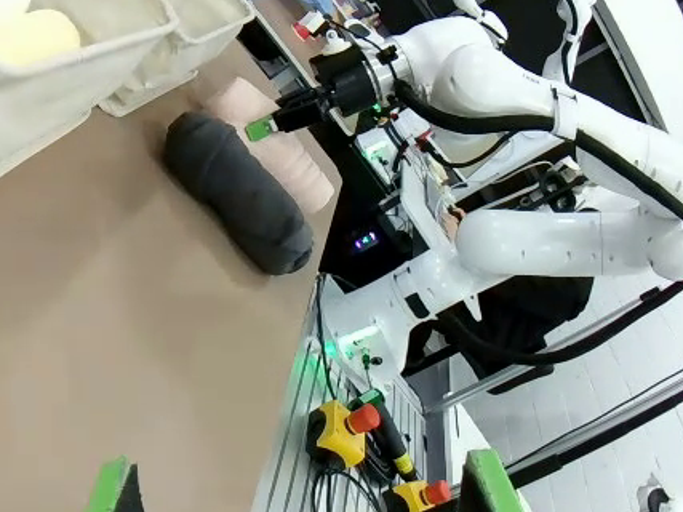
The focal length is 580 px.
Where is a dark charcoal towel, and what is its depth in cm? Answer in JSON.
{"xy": [210, 164], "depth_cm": 58.5}
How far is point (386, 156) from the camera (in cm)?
210.0
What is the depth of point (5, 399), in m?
0.319
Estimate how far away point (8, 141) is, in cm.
33.0
